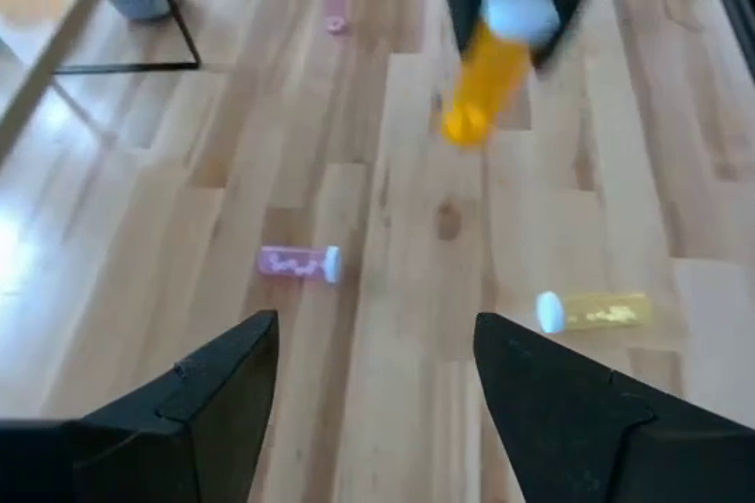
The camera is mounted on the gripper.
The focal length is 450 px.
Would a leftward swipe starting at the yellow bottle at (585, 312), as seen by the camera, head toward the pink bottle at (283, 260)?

yes

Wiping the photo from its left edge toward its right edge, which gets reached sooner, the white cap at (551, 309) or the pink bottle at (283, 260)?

the pink bottle

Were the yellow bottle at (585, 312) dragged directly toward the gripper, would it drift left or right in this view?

left

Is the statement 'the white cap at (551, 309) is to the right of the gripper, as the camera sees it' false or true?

true

